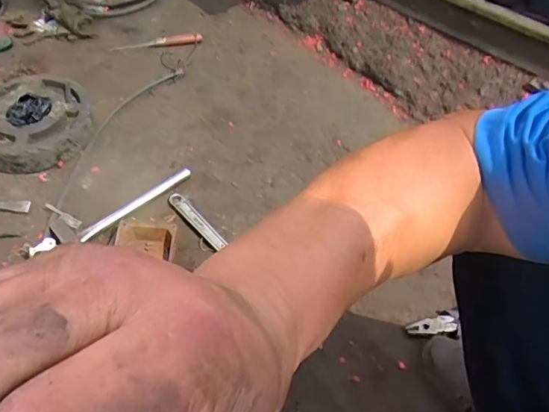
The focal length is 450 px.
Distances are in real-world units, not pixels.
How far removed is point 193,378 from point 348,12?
1390mm

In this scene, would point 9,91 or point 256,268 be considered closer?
point 256,268

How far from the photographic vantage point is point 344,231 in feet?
0.731

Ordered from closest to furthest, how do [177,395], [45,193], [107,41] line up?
1. [177,395]
2. [45,193]
3. [107,41]

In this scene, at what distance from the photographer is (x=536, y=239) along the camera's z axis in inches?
11.26

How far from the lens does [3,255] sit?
787 millimetres

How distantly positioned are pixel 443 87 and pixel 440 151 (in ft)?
2.982

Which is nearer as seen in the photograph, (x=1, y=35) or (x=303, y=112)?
(x=303, y=112)

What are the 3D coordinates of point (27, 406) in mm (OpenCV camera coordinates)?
(-49, 40, 89)

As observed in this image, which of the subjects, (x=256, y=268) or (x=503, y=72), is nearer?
(x=256, y=268)

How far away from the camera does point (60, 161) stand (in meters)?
0.916

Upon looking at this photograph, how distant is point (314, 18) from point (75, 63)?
27.95 inches

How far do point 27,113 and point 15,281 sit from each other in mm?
933

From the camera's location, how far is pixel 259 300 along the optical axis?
0.588 feet

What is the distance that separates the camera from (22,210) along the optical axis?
2.774 feet

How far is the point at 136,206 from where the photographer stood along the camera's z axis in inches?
33.16

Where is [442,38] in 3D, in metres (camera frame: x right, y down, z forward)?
(0.421, -0.420, 1.141)

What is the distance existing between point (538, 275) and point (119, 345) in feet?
0.972

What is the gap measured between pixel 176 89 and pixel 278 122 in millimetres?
279

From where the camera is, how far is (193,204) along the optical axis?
2.886 ft

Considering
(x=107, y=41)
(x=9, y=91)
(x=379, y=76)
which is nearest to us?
(x=9, y=91)

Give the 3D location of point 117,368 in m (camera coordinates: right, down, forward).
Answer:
(-0.035, 0.036, 0.099)

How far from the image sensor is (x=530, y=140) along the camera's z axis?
27.4cm
